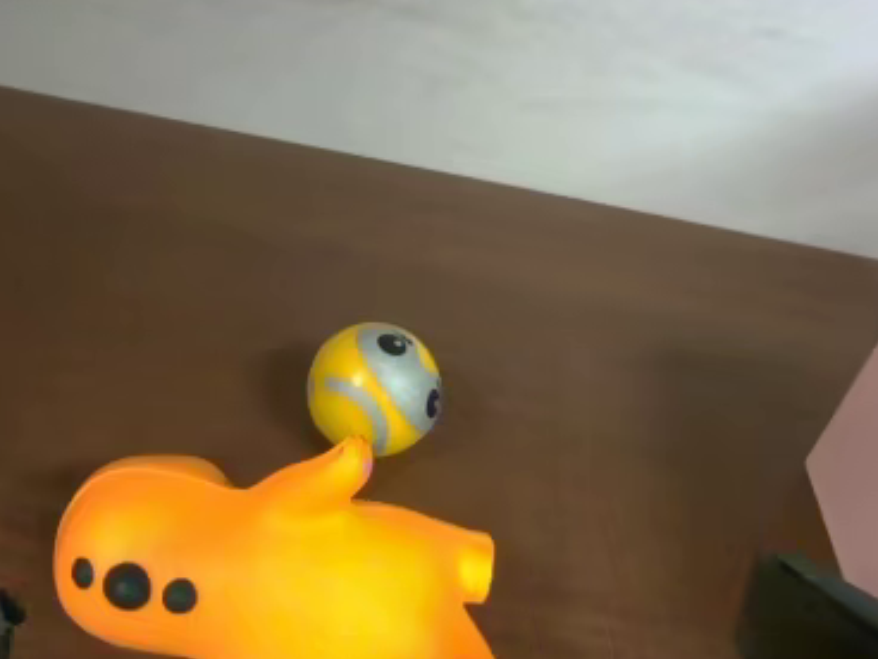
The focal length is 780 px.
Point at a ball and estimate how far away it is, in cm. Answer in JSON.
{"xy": [373, 378], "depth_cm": 30.6}
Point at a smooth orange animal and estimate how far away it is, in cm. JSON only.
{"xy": [277, 581], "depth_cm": 21.4}
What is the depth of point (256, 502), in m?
0.23
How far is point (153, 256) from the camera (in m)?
0.46
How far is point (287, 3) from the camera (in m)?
0.57
